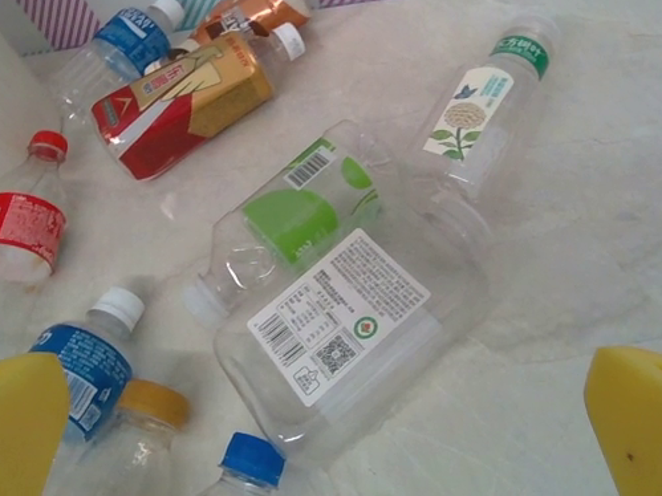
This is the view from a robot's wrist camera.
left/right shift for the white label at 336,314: right by 0.8cm
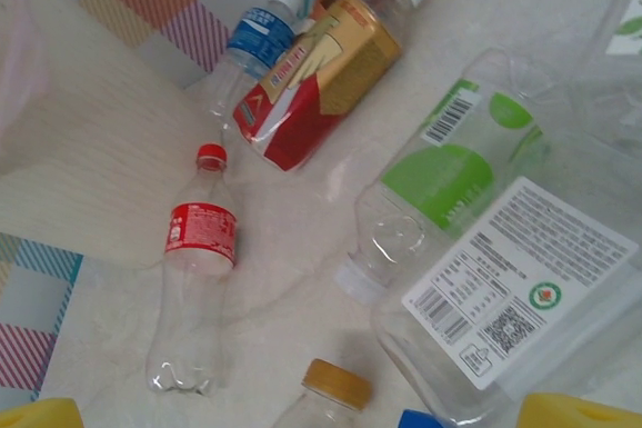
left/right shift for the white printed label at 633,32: right by 14.7cm
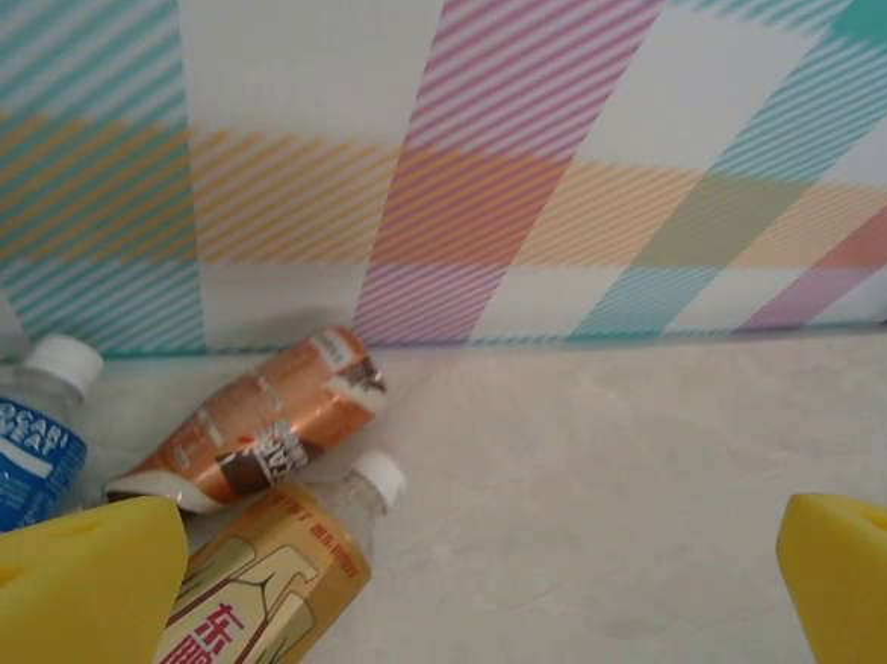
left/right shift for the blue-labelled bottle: left by 18.7cm
